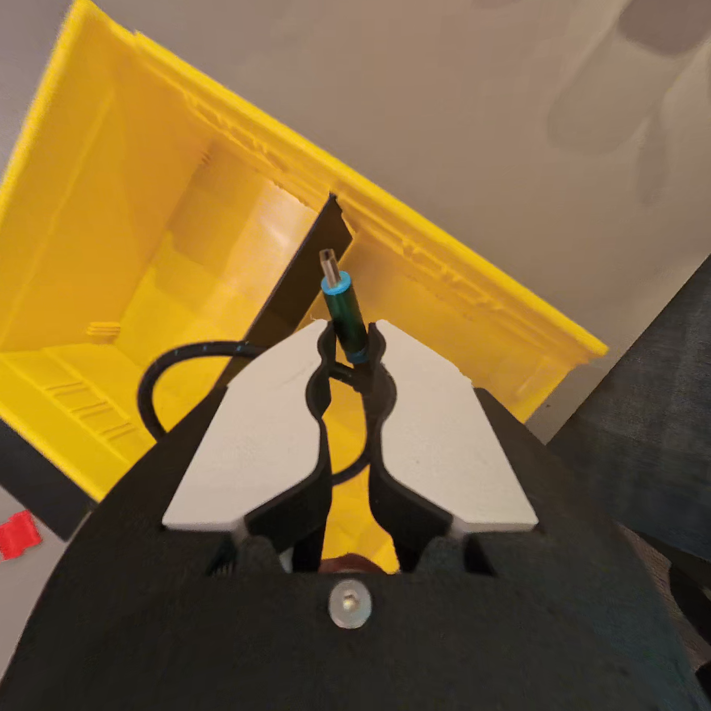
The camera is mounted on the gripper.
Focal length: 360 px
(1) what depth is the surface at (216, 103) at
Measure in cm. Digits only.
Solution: 16.9
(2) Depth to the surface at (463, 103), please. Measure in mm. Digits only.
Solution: 230
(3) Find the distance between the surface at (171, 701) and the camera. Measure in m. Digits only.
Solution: 0.041
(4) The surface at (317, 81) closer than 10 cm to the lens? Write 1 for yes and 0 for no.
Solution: 0
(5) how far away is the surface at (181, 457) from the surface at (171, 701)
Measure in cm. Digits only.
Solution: 4.1
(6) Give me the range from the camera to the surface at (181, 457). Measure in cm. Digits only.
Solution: 7.5
